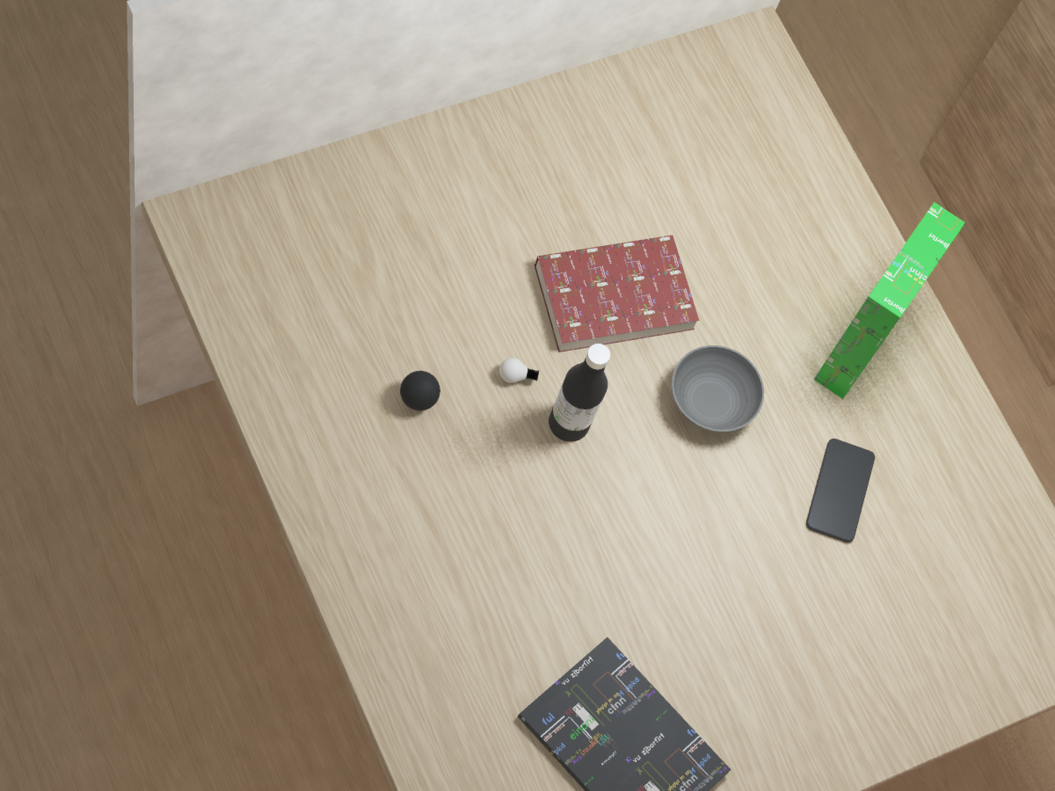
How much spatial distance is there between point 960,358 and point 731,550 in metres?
0.49

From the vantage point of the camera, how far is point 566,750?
2.91m

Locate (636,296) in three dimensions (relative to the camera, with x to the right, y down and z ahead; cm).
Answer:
(16.0, -14.4, 319.2)

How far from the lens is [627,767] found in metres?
2.92

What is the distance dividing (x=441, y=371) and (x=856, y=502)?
62.4cm

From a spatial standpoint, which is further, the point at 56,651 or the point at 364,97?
the point at 56,651

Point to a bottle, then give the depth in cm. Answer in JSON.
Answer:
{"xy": [580, 395], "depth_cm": 298.3}

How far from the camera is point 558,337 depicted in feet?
10.38

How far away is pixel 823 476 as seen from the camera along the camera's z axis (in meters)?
3.15

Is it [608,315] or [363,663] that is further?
[608,315]

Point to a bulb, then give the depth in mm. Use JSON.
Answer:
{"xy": [516, 371], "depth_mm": 3110}

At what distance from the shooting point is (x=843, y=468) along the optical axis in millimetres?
3156

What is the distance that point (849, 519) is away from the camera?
312.4 cm

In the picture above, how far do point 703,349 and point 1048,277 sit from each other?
1.09 metres

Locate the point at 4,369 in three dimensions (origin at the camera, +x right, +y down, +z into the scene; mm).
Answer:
(-909, -45, 3802)

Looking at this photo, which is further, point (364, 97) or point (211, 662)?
point (211, 662)

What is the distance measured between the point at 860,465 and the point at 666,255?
0.42 m

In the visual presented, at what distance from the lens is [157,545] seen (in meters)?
3.71

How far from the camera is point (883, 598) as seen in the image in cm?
309.0
